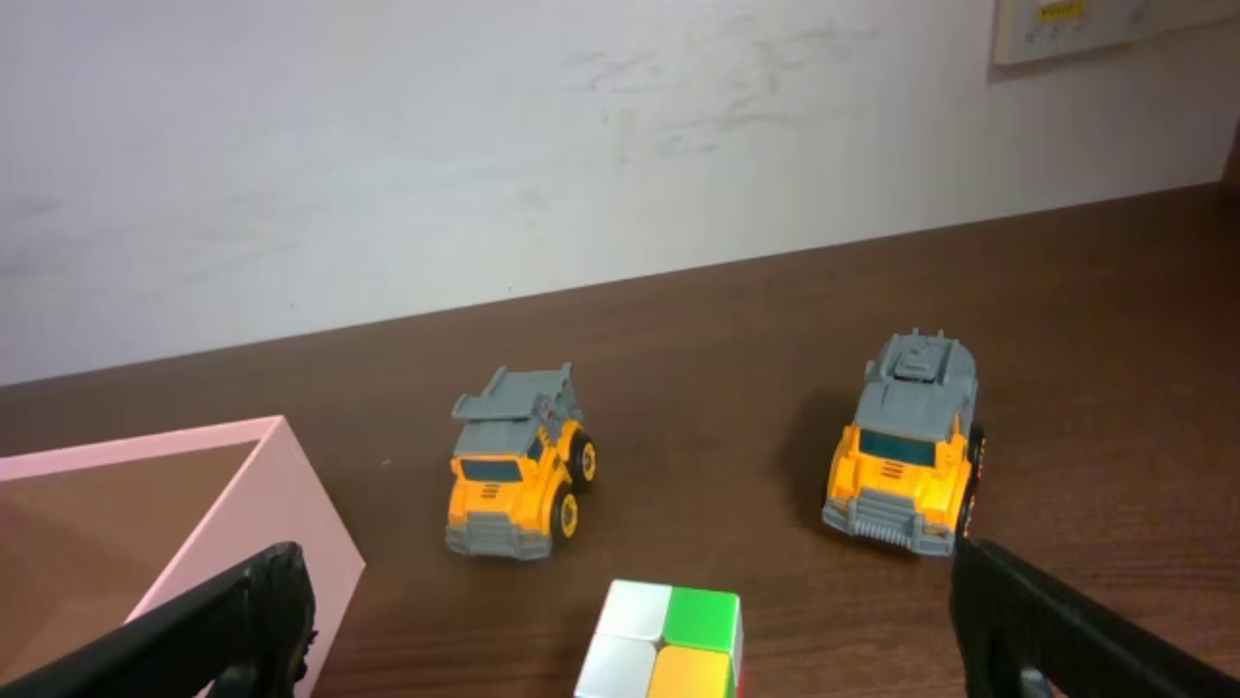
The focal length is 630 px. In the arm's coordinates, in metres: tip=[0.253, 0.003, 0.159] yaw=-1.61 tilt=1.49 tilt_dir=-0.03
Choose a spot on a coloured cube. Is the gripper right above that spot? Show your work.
Coloured cube: at (669, 636)
Where the gripper would land: below the image
Gap right in the image ≈ -0.002 m
Gap up in the image ≈ 0.077 m
Image right, in the arm's axes = (cos(yaw), sin(yaw)) = (cos(-1.61), sin(-1.61)) = (-0.039, -0.999)
Image up, in the arm's axes = (-sin(yaw), cos(yaw)) = (0.999, -0.039)
Move = gap right × image right + gap up × image up = -0.002 × (-0.039, -0.999) + 0.077 × (0.999, -0.039) = (0.077, -0.001) m
New position = tip + move = (0.253, 0.003) + (0.077, -0.001) = (0.330, 0.002) m
Length of the move = √(0.077² + (-0.001)²) = 0.077 m
Lined up (within 0.02 m)? 0.077 ≥ 0.02, so no
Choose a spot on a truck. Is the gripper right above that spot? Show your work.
Truck: at (524, 454)
Where the gripper would land: below the image
Gap right in the image ≈ -0.065 m
Gap up in the image ≈ 0.176 m
Image right, in the arm's axes = (cos(yaw), sin(yaw)) = (cos(-1.61), sin(-1.61)) = (-0.039, -0.999)
Image up, in the arm's axes = (-sin(yaw), cos(yaw)) = (0.999, -0.039)
Move = gap right × image right + gap up × image up = -0.065 × (-0.039, -0.999) + 0.176 × (0.999, -0.039) = (0.178, 0.058) m
New position = tip + move = (0.253, 0.003) + (0.178, 0.058) = (0.431, 0.061) m
Length of the move = √(0.178² + 0.058²) = 0.187 m
Lined up (within 0.02 m)? 0.187 ≥ 0.02, so no
